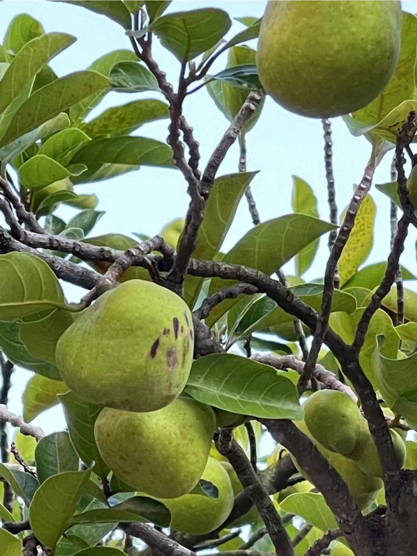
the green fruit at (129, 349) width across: 8.3 cm
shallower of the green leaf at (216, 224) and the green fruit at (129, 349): The green fruit
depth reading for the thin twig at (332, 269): 81.6 cm
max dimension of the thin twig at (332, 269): 18.0 cm
